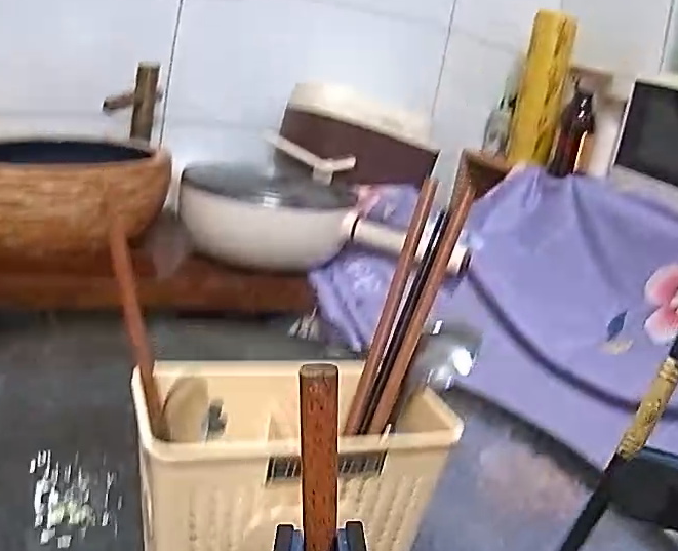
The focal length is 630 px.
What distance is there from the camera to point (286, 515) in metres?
0.254

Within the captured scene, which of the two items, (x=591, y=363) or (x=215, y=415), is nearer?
(x=215, y=415)

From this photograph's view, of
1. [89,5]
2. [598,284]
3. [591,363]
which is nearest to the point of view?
[591,363]

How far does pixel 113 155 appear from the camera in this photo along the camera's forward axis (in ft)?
3.621

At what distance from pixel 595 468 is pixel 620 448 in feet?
1.529

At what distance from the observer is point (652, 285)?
2.984ft

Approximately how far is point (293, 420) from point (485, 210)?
3.273 ft

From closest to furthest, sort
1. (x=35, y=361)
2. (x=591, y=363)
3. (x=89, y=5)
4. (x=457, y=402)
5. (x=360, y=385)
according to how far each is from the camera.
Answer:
(x=360, y=385), (x=35, y=361), (x=457, y=402), (x=591, y=363), (x=89, y=5)

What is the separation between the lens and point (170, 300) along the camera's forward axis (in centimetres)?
85.3

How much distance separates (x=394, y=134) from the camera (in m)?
1.142

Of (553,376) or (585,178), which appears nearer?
(553,376)

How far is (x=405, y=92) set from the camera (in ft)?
4.550

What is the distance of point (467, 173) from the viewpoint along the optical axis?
1.472m

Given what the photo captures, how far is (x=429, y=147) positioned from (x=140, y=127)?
0.551m

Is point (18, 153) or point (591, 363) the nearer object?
point (591, 363)

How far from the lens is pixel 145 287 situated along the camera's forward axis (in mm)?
838

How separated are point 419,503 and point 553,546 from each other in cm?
23.7

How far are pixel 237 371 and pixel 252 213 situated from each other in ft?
1.968

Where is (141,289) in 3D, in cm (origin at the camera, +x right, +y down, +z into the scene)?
(-27.1, 1.5, 83.6)

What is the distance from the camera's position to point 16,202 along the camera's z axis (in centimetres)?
76.9

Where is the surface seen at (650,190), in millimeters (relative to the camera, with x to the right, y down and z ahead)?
(576, -176, 1067)

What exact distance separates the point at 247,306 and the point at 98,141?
0.484 m

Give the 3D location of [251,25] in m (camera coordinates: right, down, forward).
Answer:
(-0.173, -0.520, 1.219)
